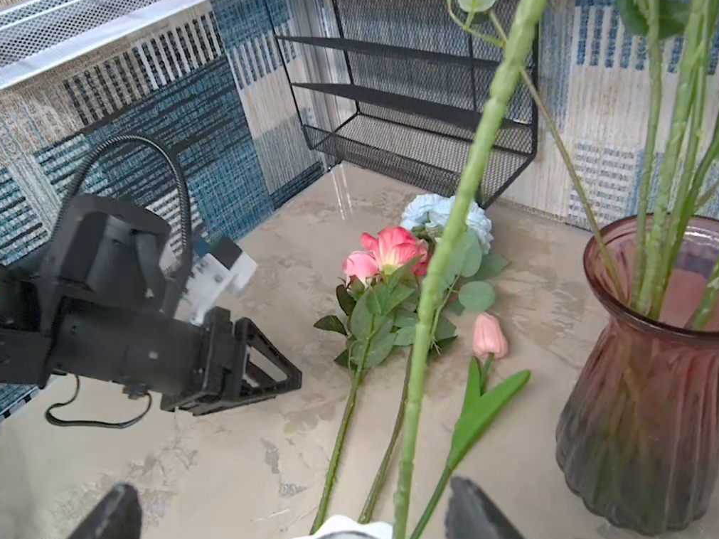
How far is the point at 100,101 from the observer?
0.613 metres

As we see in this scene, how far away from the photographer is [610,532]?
41.6cm

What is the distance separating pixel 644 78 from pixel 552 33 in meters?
0.106

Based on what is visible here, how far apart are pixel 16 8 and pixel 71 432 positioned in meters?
0.470

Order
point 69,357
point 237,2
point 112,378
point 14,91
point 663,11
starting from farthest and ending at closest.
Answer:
point 237,2
point 14,91
point 112,378
point 69,357
point 663,11

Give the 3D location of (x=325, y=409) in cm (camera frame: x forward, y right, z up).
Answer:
(52.9, -4.1, -14.0)

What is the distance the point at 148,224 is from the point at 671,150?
0.335 meters

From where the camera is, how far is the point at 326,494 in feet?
1.508

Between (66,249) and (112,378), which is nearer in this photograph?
(66,249)

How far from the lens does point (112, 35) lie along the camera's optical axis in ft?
1.683

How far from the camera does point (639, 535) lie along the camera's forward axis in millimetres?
413

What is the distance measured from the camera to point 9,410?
61.7 centimetres

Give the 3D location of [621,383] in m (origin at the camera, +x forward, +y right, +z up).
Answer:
(0.351, 0.170, -0.069)

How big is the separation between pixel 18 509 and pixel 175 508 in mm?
190

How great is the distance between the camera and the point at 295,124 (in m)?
0.882

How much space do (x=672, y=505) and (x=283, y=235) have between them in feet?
1.844

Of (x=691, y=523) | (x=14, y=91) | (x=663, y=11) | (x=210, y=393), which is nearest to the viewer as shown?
(x=663, y=11)

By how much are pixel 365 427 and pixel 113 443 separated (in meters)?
0.297

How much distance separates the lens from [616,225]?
0.335 m

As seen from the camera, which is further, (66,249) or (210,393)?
(210,393)

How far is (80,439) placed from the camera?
545 millimetres

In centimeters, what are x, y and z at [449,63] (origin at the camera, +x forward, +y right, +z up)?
(63.9, 11.4, 25.3)

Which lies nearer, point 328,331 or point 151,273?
point 151,273
